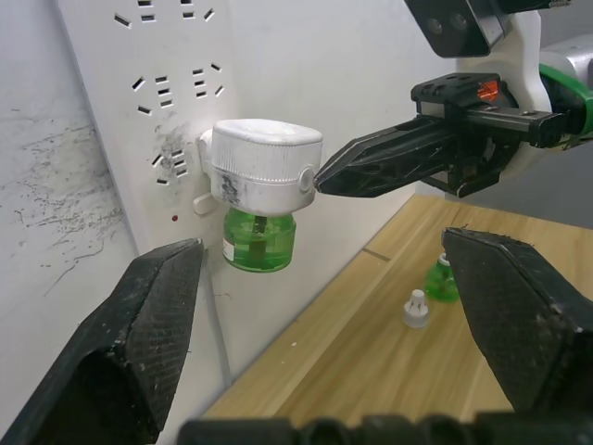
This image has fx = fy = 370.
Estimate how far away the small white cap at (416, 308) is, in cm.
40.2
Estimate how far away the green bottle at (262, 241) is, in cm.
19.8
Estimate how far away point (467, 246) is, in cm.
9.3
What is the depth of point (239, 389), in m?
0.351
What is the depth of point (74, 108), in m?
0.186
